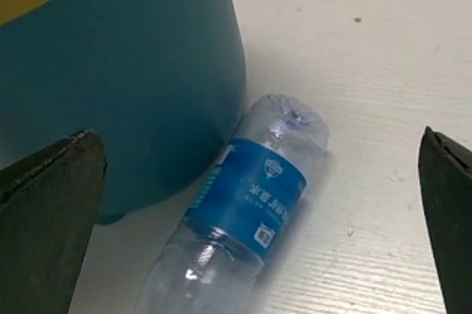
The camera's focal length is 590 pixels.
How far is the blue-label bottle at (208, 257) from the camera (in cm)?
39.3
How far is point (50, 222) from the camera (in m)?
0.116
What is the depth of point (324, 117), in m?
0.479
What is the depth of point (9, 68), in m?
0.261
